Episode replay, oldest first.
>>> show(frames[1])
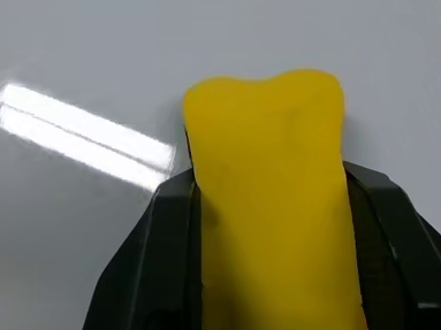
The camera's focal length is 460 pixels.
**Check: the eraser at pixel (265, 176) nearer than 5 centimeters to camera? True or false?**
false

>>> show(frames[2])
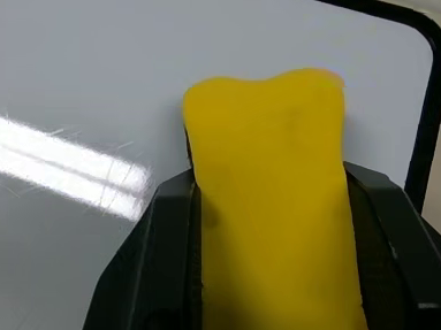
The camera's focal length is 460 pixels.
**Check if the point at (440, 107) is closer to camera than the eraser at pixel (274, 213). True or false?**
false

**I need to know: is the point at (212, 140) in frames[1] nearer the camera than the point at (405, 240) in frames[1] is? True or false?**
false

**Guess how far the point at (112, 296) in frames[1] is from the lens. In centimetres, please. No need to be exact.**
7 centimeters.

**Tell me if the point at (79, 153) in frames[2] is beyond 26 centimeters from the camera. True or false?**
false

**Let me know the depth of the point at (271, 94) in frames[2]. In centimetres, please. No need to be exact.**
The camera is 10 centimeters from the point at (271, 94) in frames[2].

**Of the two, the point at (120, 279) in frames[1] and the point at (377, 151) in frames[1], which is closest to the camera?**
The point at (120, 279) in frames[1], by the look of it.

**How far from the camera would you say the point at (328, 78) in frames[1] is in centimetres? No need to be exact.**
Its depth is about 10 centimeters.

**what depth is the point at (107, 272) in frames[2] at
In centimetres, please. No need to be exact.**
Roughly 7 centimeters from the viewpoint.

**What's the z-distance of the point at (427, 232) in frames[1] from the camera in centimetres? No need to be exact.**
The camera is 7 centimeters from the point at (427, 232) in frames[1].

